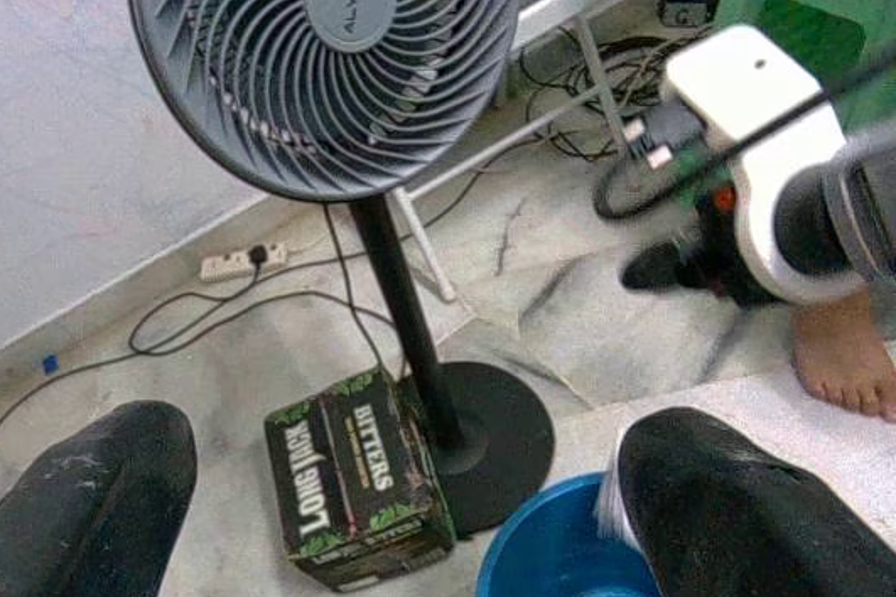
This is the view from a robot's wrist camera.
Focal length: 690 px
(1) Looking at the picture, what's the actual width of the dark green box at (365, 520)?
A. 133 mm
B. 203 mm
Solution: B
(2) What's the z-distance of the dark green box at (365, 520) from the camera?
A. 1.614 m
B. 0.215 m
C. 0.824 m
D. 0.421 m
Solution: C
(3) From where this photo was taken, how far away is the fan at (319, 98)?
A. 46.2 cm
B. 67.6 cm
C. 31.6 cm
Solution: A
